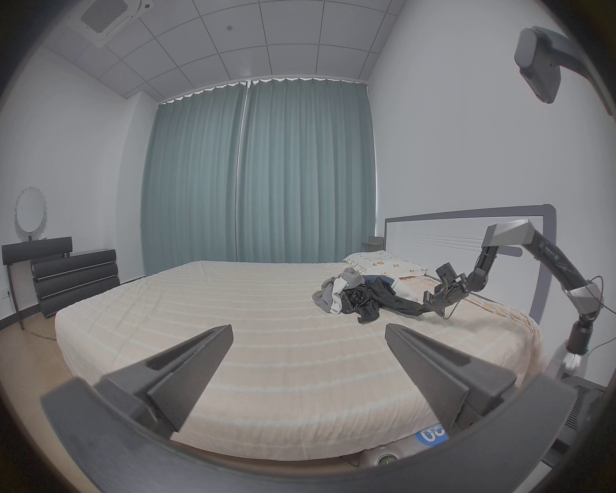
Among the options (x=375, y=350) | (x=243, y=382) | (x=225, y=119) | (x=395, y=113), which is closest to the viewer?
(x=243, y=382)

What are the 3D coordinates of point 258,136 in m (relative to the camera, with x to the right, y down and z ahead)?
(-0.607, -1.371, 1.798)

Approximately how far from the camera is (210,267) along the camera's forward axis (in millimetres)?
1323

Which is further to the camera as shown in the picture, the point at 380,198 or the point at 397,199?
the point at 380,198

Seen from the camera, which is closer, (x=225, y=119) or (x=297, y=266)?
(x=297, y=266)

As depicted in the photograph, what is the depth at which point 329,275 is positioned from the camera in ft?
3.956

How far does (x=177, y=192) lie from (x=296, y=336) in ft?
7.850

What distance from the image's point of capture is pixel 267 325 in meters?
0.540

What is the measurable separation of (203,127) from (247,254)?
1.869 meters

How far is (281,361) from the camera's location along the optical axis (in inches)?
14.69

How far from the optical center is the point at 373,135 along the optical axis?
5.985ft

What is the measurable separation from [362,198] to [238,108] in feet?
6.727

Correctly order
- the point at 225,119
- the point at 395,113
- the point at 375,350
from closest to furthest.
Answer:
the point at 375,350, the point at 395,113, the point at 225,119

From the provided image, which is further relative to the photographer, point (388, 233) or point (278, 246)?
point (278, 246)

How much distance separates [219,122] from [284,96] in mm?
933

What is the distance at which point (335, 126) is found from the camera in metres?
1.819

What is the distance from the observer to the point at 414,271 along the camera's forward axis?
1041mm

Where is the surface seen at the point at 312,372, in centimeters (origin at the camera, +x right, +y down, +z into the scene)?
(1.3, 29.9, 33.7)

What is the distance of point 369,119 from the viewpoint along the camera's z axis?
1.811 meters

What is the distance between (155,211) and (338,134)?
270.8 centimetres

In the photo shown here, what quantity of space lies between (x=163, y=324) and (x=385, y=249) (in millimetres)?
1802

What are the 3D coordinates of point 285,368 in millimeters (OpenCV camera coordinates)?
(-53, 298, 348)

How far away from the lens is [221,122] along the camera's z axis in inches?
68.85
